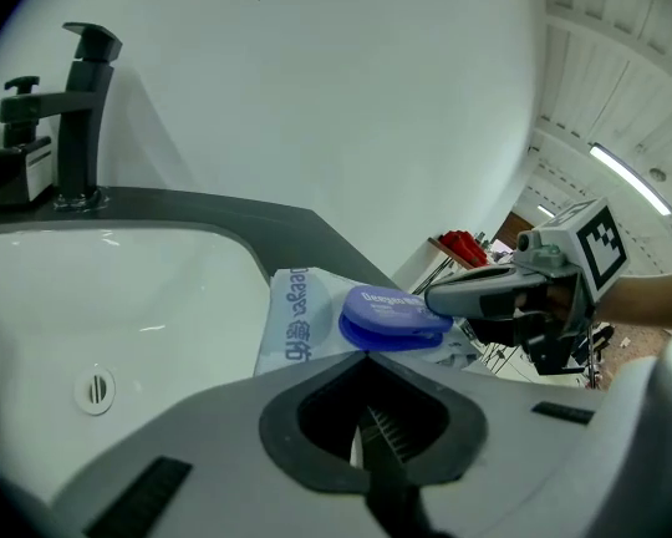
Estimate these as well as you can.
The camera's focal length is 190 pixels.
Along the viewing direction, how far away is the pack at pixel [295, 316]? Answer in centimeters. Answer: About 13.0 cm.
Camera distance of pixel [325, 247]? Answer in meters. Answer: About 0.307 m.
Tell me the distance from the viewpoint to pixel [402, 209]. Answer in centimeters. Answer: About 67.2 cm.
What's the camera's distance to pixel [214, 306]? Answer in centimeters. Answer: About 17.7 cm.
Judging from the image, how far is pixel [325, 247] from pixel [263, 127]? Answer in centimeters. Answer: About 22.4 cm.
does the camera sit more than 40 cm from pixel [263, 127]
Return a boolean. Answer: False
